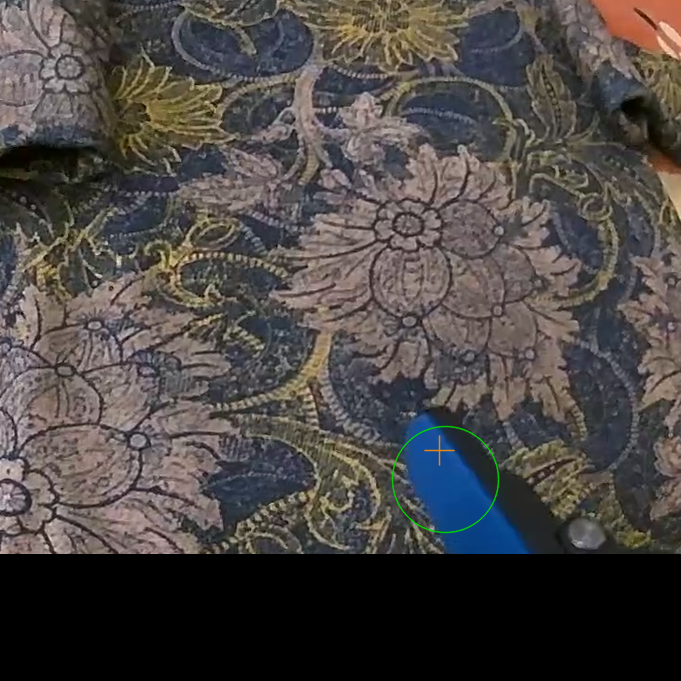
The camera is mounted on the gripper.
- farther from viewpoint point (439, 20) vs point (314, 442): point (439, 20)
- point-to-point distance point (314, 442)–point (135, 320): 8.1 cm
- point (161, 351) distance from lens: 20.2 cm
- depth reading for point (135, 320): 20.4 cm
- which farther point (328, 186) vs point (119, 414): point (328, 186)
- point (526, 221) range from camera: 27.3 cm
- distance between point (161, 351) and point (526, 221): 18.2 cm
